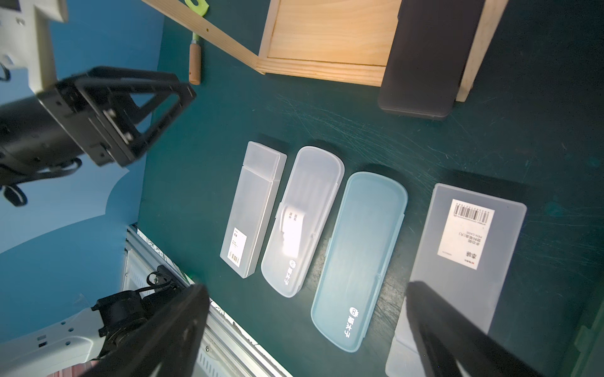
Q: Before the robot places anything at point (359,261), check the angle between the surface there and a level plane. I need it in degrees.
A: 2°
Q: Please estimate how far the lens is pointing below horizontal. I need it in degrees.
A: 59°
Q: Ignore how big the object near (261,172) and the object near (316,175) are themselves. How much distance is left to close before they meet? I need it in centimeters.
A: 1.7 centimeters
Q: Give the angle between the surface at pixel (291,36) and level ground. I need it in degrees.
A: 1°
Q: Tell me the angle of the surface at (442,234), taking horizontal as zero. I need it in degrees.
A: 3°
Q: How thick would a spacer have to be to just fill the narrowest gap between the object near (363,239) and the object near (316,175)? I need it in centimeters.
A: 1.2 centimeters
